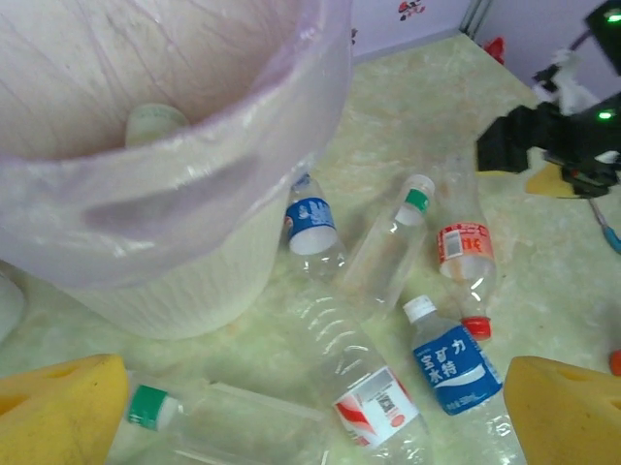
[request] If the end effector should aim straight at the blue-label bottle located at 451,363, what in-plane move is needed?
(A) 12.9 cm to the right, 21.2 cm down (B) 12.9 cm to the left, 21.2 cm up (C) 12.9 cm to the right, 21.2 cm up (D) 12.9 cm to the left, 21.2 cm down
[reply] (A)
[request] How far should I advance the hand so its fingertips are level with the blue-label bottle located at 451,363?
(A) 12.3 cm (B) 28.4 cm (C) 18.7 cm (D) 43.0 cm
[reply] (C)
